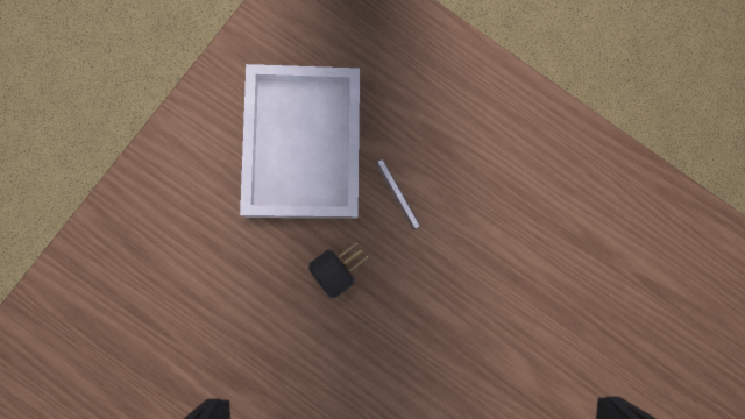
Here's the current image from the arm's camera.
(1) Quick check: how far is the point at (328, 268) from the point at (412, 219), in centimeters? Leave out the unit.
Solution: 8
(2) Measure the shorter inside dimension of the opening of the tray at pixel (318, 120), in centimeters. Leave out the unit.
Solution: 7
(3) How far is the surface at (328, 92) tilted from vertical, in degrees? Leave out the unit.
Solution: 90
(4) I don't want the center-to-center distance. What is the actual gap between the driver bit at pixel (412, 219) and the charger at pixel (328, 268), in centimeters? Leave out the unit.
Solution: 4
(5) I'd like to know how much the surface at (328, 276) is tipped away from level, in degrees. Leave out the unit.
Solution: 0
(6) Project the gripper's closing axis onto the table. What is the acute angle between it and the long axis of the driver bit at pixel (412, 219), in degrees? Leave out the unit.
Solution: 61
